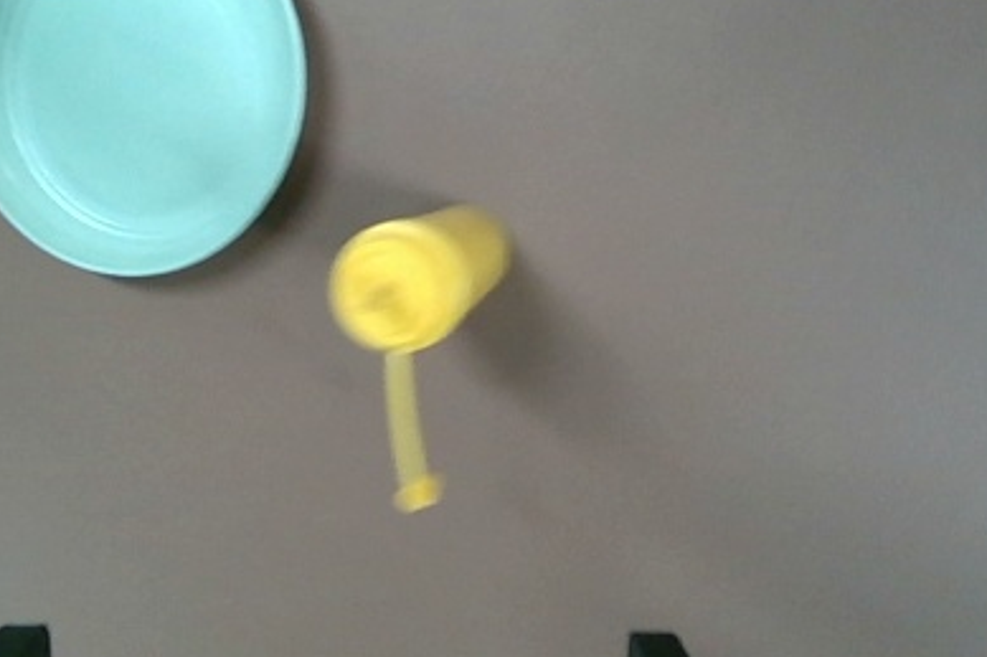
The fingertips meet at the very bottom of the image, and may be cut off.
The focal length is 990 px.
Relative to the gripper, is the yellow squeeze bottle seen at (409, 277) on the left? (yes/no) No
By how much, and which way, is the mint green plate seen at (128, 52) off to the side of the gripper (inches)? 5.3 to the left
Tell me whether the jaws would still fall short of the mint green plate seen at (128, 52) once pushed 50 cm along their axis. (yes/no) No
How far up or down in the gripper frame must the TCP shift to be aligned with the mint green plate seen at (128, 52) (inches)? 5.7 up
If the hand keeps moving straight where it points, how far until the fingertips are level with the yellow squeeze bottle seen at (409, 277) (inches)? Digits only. 7.2
